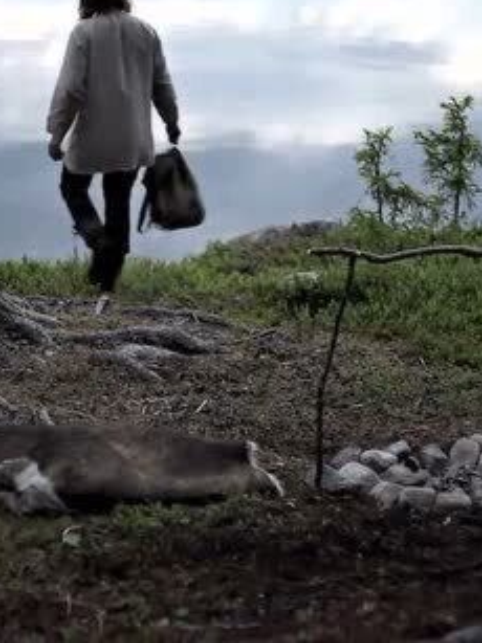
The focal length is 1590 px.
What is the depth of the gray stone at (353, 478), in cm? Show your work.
Edge pixels: (322, 479), (378, 480)
Actual size ~ 23.6 cm
Size in the image = sqrt((378 - 322)**2 + (480 - 479)**2) = 56 px
Depth = focal length * actual size / size in the image = 1590 * 23.6 / 56 = 670.1 cm
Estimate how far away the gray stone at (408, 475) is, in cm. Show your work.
Edge pixels: (386, 470), (428, 480)
Actual size ~ 18.5 cm
Size in the image = sqrt((428 - 386)**2 + (480 - 470)**2) = 43 px
Depth = focal length * actual size / size in the image = 1590 * 18.5 / 43 = 684.1 cm
